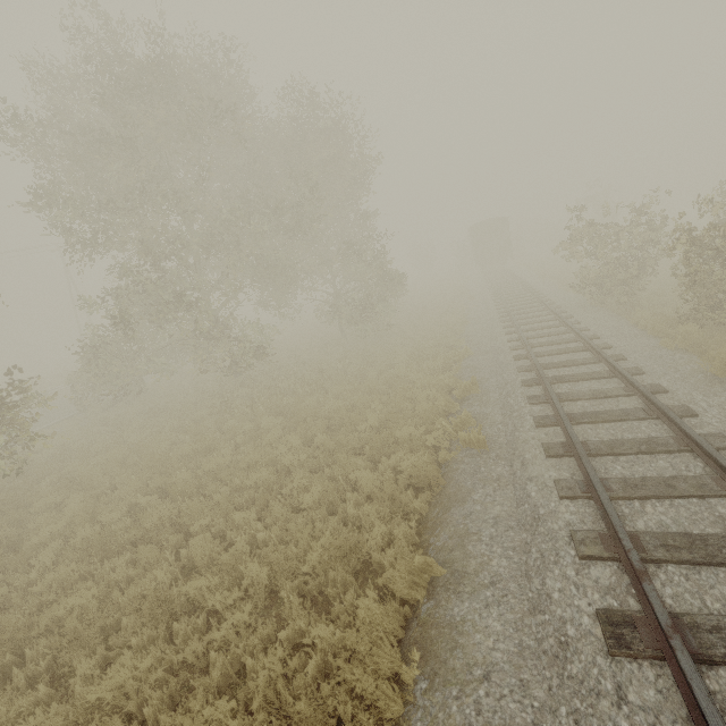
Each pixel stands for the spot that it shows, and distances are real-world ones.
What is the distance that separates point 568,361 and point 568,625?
7437mm

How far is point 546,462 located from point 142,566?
23.9 feet

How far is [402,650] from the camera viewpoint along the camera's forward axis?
163 inches

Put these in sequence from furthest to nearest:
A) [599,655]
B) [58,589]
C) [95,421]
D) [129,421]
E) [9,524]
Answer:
[95,421] → [129,421] → [9,524] → [58,589] → [599,655]

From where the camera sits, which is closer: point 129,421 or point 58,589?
point 58,589

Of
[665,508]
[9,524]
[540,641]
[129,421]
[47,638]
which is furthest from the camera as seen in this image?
[129,421]

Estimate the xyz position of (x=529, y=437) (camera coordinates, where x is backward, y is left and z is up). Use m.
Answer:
(-6.70, -3.07, -1.37)

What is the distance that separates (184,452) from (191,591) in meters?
6.21

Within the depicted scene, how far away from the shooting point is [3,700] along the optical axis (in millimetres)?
4484

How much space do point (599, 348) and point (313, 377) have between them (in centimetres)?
1038

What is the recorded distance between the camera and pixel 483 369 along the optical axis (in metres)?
11.1

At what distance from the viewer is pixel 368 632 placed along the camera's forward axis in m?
4.02

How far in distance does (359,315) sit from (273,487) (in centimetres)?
1232

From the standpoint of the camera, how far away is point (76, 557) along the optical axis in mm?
7047

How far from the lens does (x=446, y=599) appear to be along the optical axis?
14.0 ft

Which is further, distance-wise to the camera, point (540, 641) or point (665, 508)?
point (665, 508)

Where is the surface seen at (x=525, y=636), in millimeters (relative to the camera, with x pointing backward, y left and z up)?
(-3604, -1616, -2720)

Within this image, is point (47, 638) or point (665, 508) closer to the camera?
point (665, 508)

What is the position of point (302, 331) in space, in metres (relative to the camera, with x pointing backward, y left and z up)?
(-28.38, 4.74, 2.44)

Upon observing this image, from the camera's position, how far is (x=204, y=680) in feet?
13.7

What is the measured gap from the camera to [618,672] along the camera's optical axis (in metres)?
3.04

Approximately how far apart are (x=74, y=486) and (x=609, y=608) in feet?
39.1

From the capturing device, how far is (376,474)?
23.9 feet
